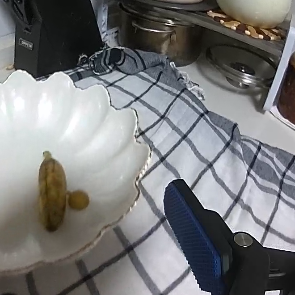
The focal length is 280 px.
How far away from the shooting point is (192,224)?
0.095 meters

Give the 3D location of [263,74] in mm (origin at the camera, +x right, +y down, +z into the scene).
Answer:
(242, -136, 515)

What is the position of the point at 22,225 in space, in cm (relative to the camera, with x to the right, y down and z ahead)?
(-12.4, 8.5, 25.9)

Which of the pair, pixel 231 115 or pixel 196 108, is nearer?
pixel 196 108

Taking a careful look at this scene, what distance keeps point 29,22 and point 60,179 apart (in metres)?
0.280

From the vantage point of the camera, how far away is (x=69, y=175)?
0.325 metres

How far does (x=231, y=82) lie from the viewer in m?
0.554

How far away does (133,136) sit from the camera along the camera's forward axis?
307 mm

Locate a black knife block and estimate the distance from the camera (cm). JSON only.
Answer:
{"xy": [57, 11], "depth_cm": 39.1}

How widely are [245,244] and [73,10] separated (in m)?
0.450

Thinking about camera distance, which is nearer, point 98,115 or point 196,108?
point 98,115

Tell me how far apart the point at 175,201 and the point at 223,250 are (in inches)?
1.39

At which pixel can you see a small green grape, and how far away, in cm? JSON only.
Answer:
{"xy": [78, 199], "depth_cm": 28.6}

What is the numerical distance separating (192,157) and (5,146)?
253 millimetres

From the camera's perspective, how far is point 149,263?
0.266 meters

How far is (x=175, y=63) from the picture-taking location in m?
0.553

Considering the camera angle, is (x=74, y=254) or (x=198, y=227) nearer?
(x=198, y=227)

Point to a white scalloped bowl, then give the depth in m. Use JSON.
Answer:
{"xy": [8, 123], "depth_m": 0.342}

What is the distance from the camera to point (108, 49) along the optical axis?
491 millimetres

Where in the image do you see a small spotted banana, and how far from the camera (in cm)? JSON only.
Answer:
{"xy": [51, 190], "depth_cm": 26.5}

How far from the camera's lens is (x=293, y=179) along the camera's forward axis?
0.371 meters
